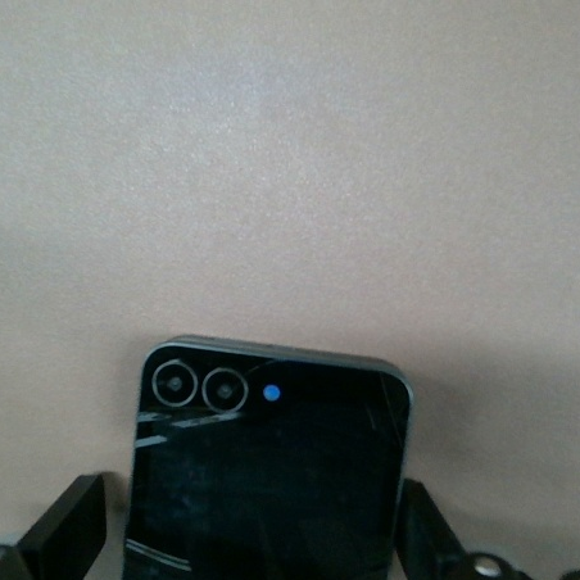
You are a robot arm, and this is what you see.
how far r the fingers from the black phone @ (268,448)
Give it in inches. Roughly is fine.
About 2 inches straight-line.
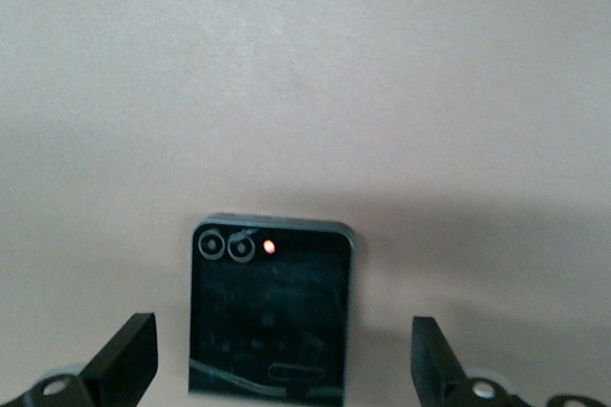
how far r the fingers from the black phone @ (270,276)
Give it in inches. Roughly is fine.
About 1 inch straight-line.
